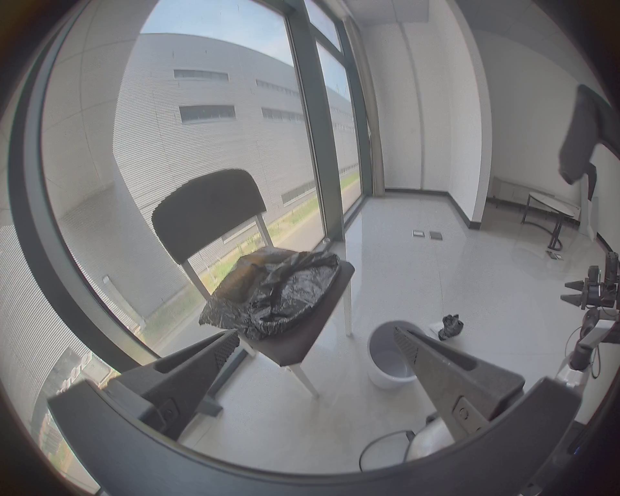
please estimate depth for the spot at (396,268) About 111.6 cm.
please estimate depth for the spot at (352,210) About 204.7 cm.
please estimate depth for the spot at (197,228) About 45.2 cm.
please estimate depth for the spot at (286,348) About 33.4 cm.
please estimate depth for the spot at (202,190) About 44.9 cm.
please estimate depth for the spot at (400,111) About 188.1 cm.
